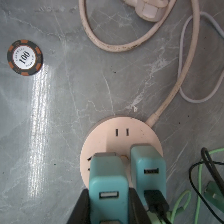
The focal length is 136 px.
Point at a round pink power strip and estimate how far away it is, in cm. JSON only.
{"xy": [109, 135], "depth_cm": 15.6}
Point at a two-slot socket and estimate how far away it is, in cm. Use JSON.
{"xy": [122, 132], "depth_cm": 15.7}
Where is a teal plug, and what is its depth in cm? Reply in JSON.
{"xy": [108, 178], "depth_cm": 8.5}
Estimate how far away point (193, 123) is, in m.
0.198
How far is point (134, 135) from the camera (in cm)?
15.9
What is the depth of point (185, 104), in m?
0.195
